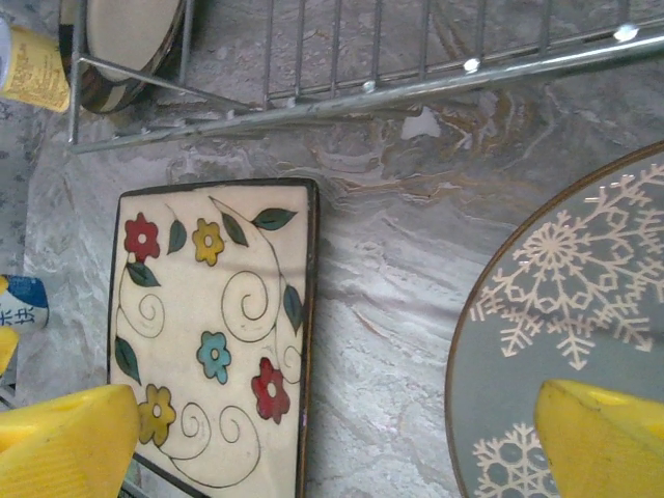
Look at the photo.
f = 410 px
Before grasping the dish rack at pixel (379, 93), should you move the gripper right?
yes
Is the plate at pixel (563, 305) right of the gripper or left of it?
right
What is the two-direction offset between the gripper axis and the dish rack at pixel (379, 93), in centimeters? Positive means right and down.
1.0, -6.4
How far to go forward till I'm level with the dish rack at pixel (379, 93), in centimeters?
3.5
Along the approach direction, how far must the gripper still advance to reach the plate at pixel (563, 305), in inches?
2.7
